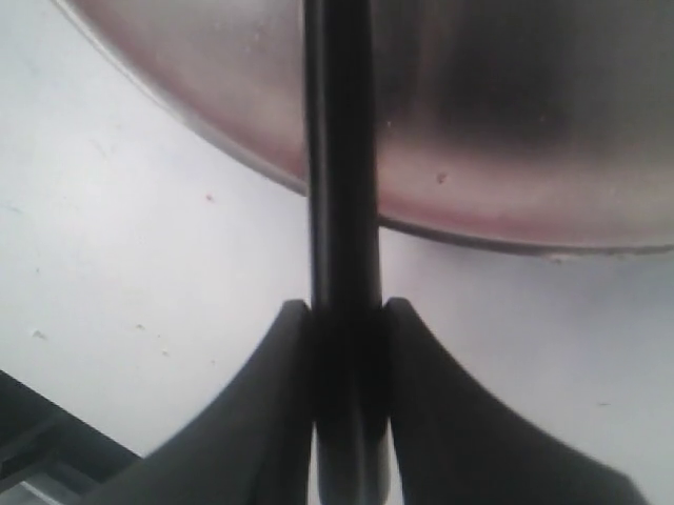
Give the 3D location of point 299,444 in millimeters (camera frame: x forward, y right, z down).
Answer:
(68, -5, 28)

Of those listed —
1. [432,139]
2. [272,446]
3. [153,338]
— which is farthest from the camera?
[153,338]

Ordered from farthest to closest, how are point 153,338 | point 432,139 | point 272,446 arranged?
point 153,338
point 432,139
point 272,446

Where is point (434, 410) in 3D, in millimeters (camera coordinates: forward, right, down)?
(74, 14, 26)

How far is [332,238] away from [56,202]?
102mm

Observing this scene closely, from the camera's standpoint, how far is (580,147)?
0.363ft

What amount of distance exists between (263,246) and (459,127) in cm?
6.1

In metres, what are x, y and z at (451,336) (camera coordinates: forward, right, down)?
(0.140, 0.031, 0.029)

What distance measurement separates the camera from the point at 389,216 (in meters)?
0.122

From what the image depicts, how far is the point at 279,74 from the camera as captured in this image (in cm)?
11.8

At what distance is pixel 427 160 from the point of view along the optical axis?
11.9 centimetres

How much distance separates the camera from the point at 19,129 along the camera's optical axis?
151mm

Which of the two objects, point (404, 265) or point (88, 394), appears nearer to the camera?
point (404, 265)

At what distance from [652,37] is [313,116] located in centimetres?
6.6

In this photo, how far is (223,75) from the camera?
0.120 m

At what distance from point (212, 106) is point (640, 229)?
9.8 cm

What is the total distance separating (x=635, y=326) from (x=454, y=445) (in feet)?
0.268

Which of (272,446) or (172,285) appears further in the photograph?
(172,285)

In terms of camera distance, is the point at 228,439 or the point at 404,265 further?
the point at 404,265

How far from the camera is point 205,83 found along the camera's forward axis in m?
0.121

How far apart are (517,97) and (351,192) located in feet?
0.141

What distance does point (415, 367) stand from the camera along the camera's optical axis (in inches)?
3.45

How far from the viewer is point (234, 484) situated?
0.194 ft
